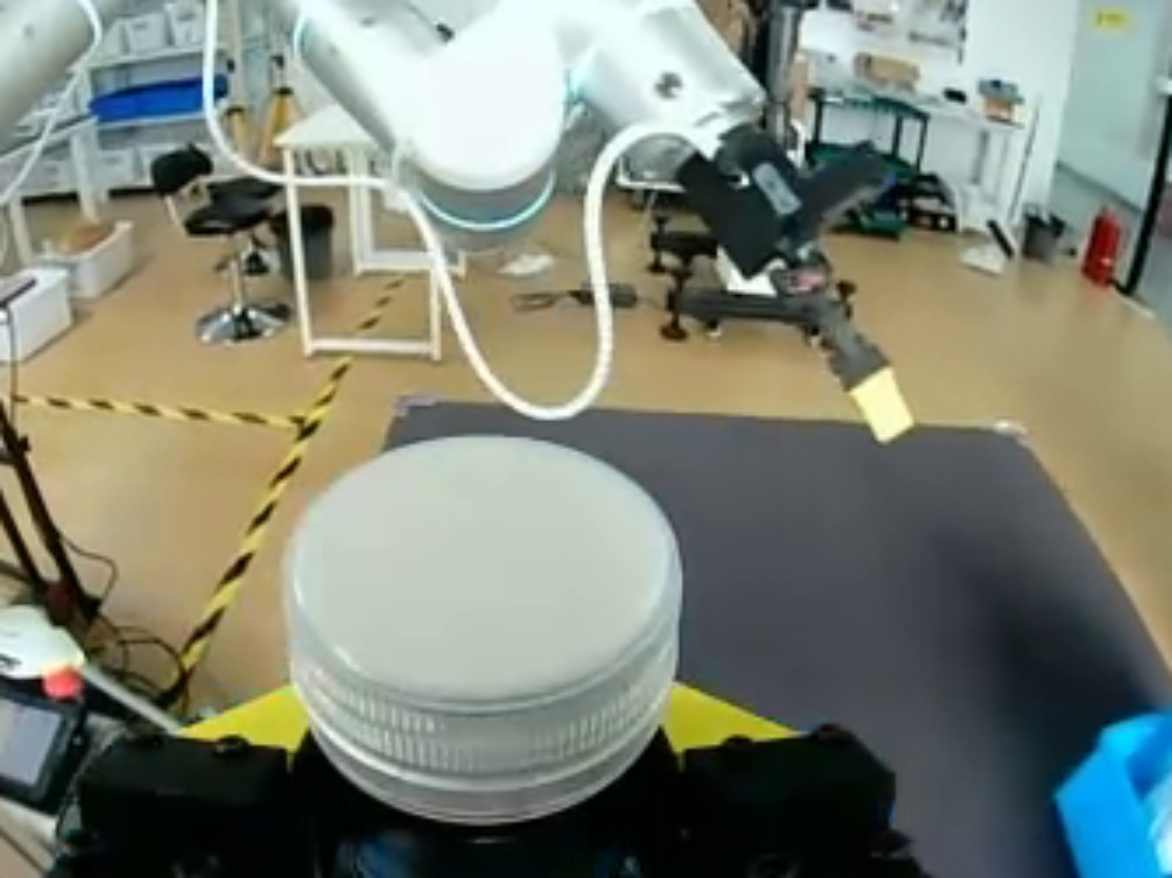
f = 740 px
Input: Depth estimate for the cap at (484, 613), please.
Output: About 7.5 cm.
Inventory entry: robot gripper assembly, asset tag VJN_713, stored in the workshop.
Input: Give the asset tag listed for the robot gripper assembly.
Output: The asset tag is VJN_713.
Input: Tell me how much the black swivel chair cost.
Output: Can't tell from the photo.
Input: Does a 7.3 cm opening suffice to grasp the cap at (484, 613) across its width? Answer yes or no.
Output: Yes.
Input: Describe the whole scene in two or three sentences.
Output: A gripper with yellow fingers holds a container with a round, pale, ridged lid above a dark tabletop. A white robot arm with a looping white cable and a black gripper reaches in from above. Behind it is a workshop with a tan floor, striped yellow and black tape, shelves, tables and a black swivel chair.
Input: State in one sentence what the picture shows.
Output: The picture shows a close view of a pale screw-top lid held by a gripper in a robotics workspace, with another robot arm over a dark table.
